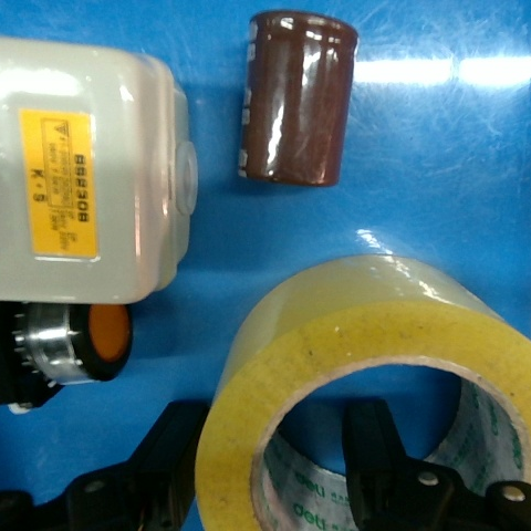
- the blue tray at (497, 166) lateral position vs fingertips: 2.9 in to the right
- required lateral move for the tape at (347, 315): right
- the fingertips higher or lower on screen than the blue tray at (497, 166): lower
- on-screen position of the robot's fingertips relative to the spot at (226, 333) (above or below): below
